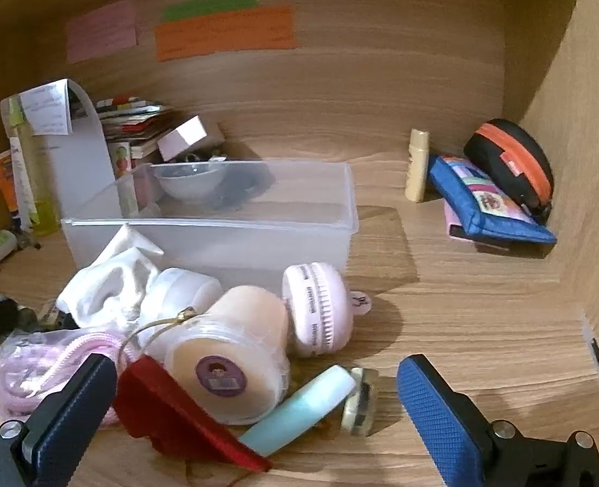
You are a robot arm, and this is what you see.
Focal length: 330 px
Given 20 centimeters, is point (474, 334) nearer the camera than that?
No
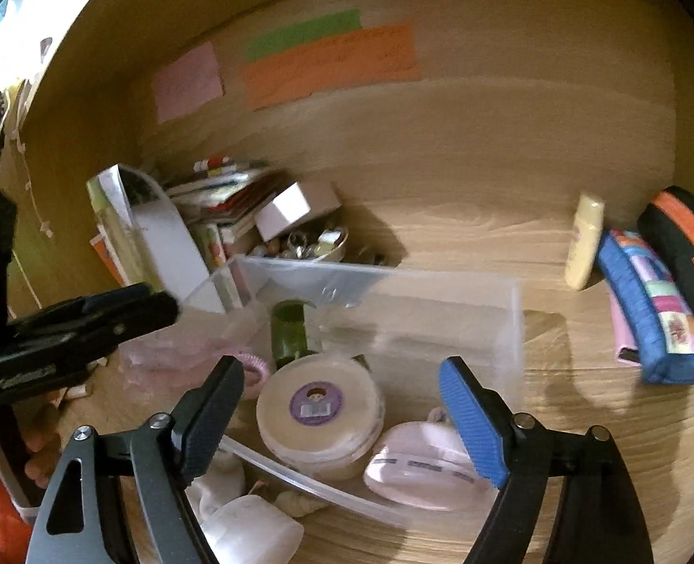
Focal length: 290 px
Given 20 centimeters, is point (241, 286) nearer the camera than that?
No
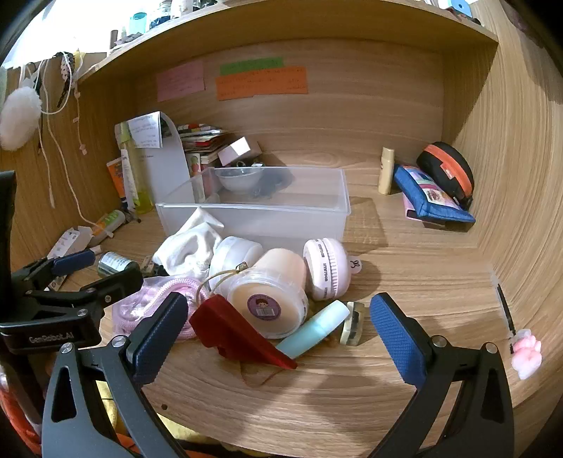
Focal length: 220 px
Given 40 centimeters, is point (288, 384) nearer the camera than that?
Yes
